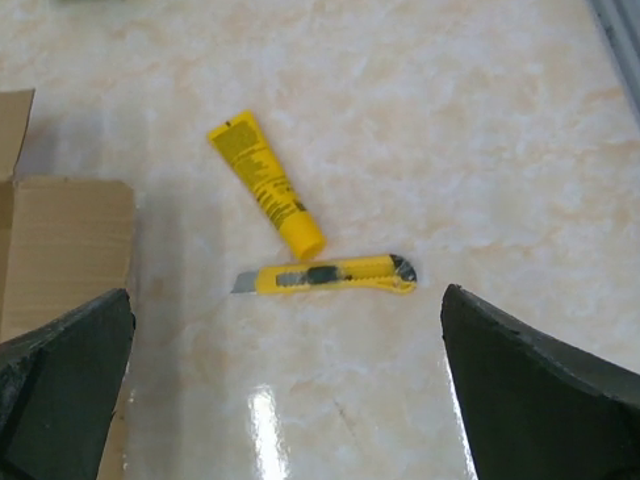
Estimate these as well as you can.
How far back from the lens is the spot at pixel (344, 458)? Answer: 38.7 cm
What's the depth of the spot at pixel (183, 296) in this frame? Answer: 42.9 cm
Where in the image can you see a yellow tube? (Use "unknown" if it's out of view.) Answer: (268, 188)
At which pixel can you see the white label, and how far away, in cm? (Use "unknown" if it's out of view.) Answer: unknown
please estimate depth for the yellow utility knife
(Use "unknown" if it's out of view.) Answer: 41.4 cm
